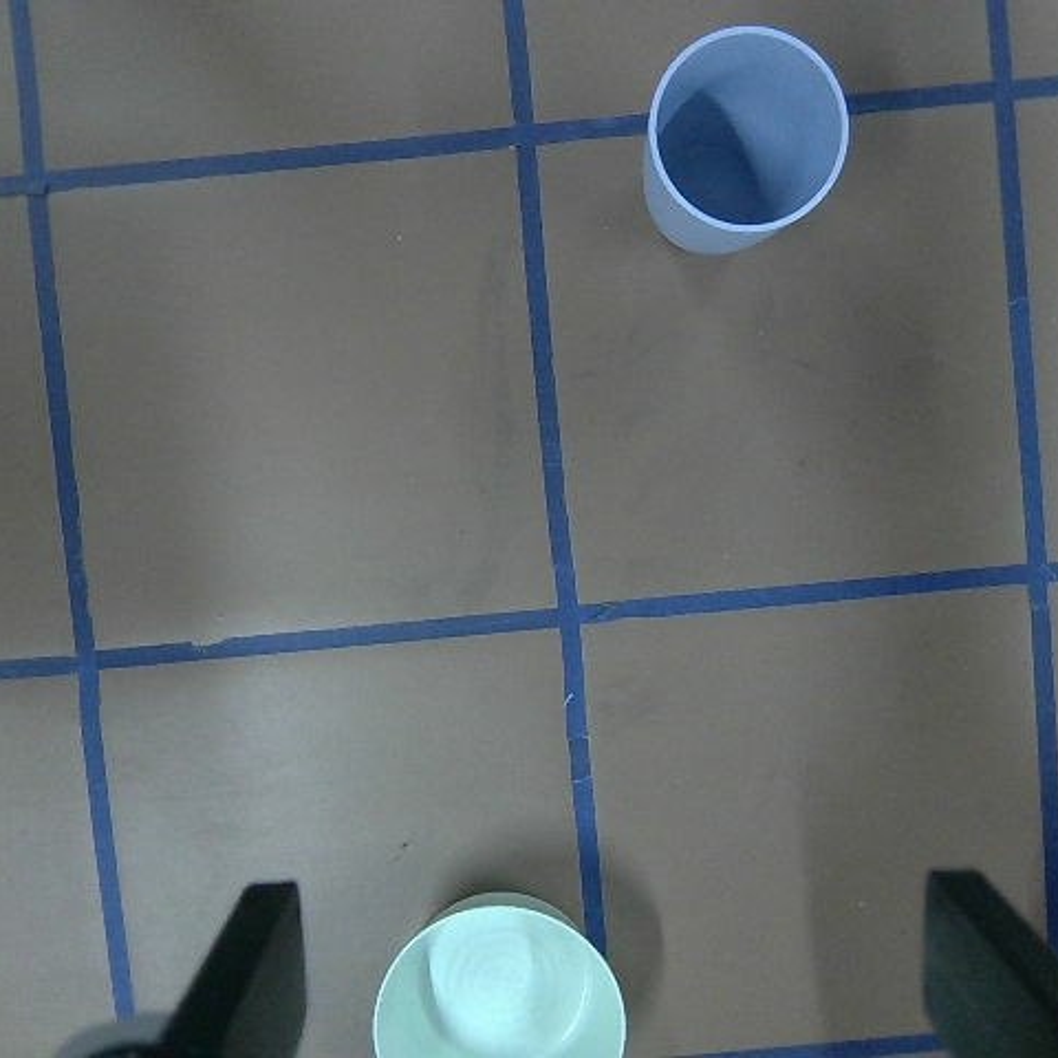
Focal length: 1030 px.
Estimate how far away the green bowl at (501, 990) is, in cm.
49.5
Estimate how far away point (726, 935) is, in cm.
52.4
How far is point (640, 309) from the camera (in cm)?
50.6
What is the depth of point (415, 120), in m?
0.500
